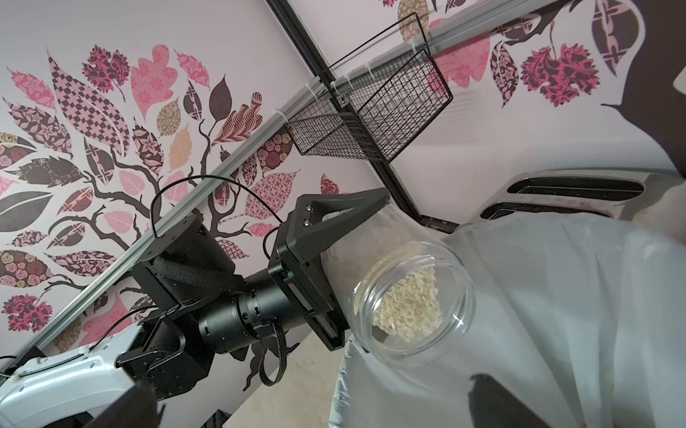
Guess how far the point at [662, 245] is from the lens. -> Approximately 229mm.
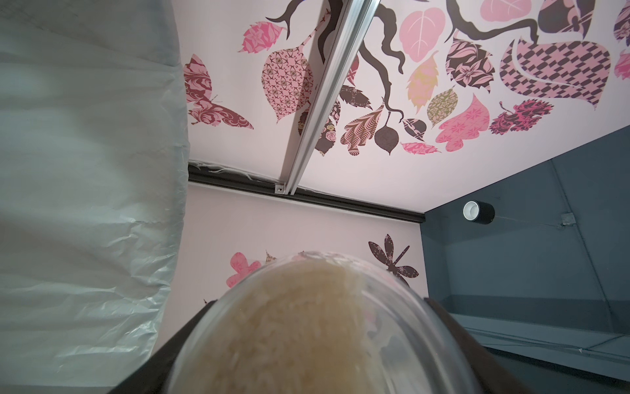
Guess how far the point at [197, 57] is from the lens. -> Approximately 360mm.
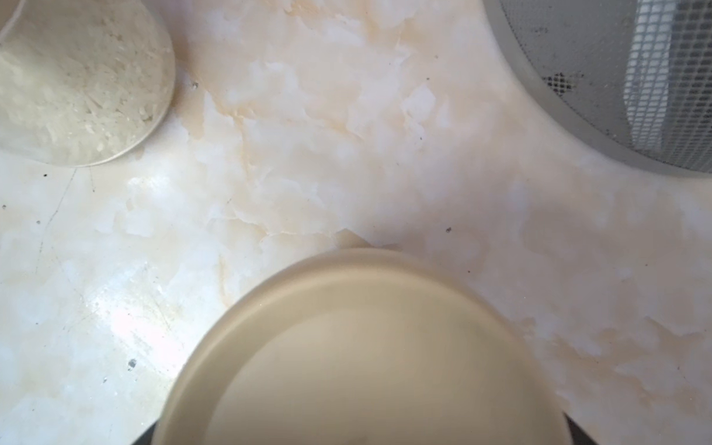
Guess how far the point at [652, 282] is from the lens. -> Approximately 191mm.
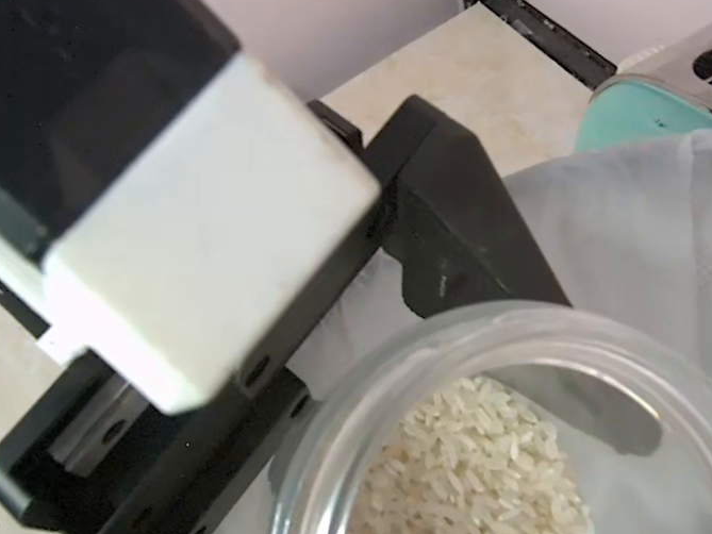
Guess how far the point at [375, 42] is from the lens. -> Approximately 802mm.
